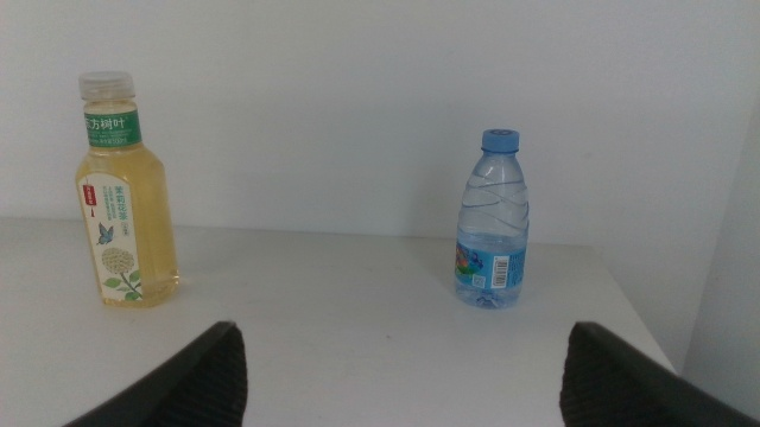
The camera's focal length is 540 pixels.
What's the depth to the yellow tea bottle @ (122,196) (cm)? Number only. 44.6
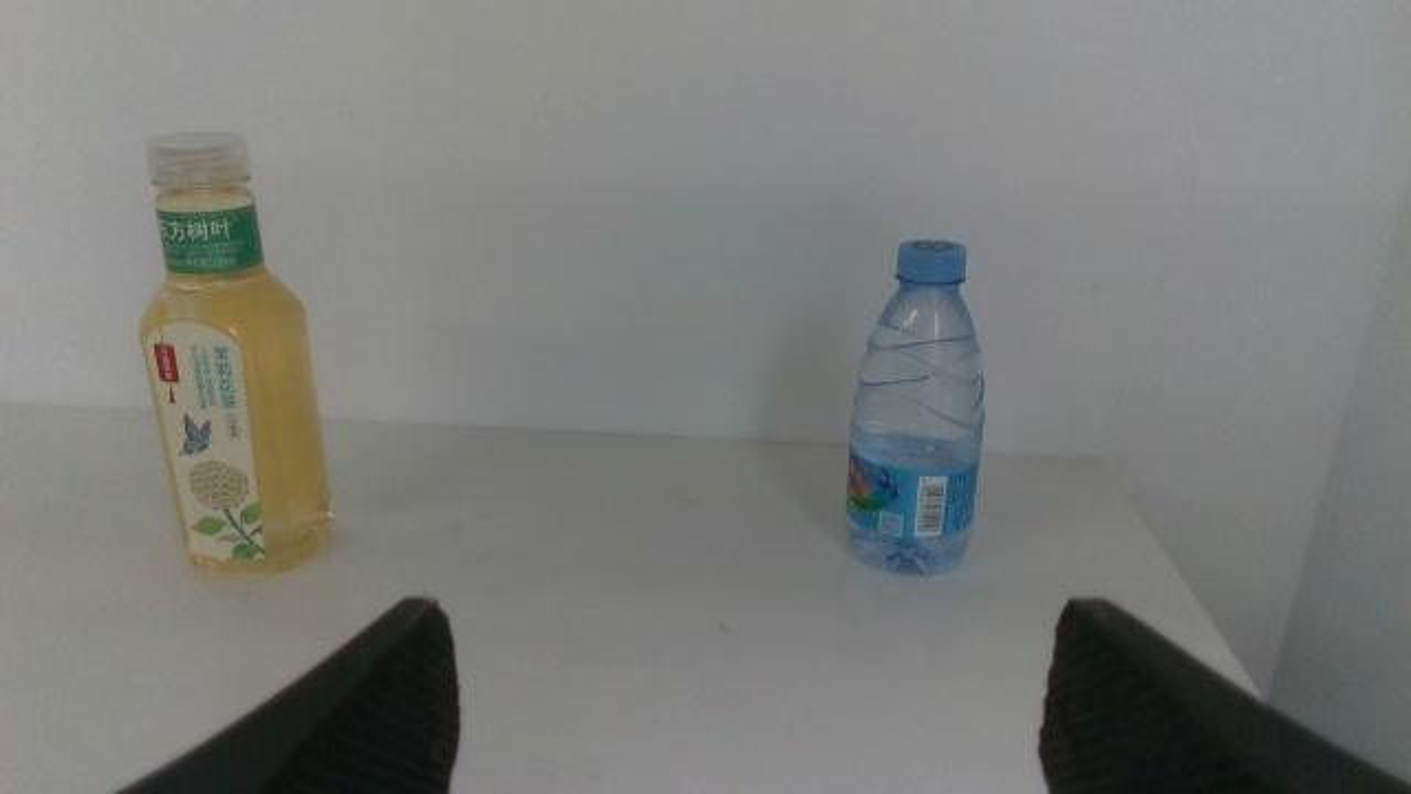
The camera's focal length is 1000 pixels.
What's the depth to the tea bottle @ (223,365) (cm)? Number only. 44.5
